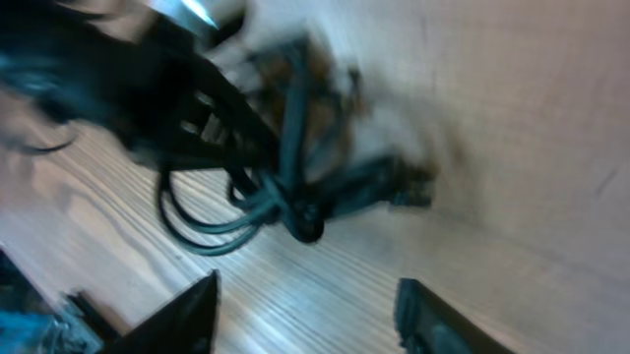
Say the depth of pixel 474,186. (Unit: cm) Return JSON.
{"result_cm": 20.3}
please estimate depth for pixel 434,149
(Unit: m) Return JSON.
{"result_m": 0.215}
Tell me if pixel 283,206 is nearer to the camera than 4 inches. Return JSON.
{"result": false}
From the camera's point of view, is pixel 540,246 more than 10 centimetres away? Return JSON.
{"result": true}
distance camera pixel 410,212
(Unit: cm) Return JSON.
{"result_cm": 22.2}
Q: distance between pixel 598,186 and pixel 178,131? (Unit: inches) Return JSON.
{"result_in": 9.3}
